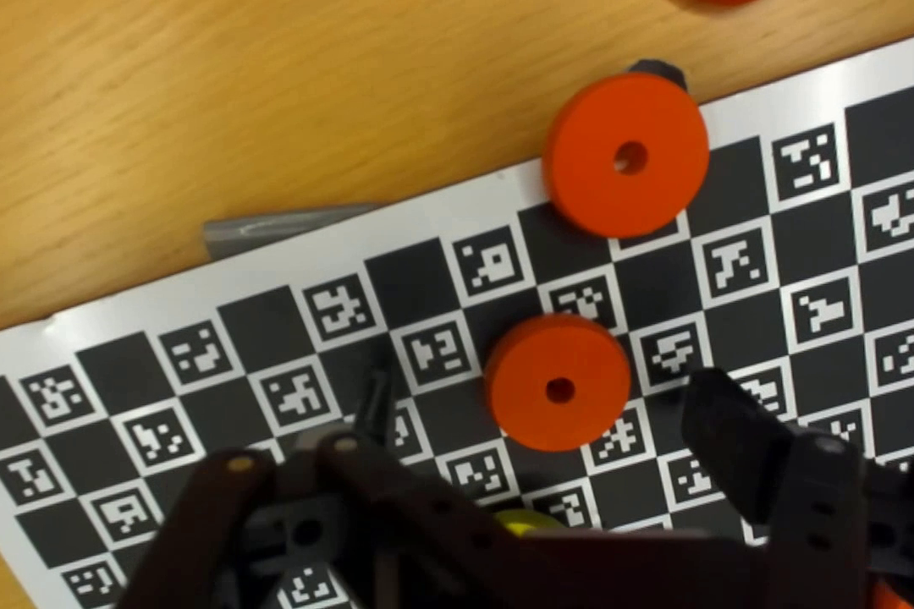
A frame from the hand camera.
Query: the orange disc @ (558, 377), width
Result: Just about 3.6 cm.
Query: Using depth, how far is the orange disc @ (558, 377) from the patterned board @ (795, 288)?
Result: Somewhere around 6.7 cm.
